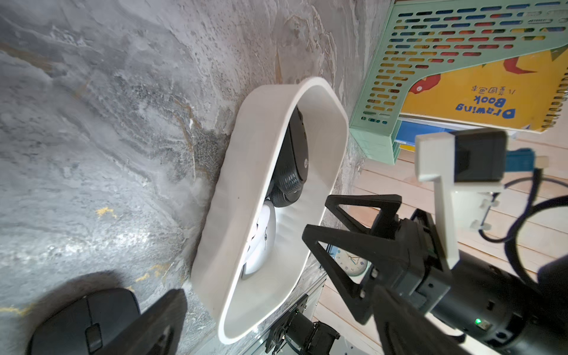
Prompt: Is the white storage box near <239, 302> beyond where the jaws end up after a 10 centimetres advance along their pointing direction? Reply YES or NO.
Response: NO.

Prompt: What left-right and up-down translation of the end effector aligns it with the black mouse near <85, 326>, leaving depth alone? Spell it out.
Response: Left by twelve centimetres, then down by five centimetres.

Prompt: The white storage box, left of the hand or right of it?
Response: Left.

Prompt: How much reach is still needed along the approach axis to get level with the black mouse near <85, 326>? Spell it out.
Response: One centimetre.

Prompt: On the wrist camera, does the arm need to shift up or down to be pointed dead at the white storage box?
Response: Down.

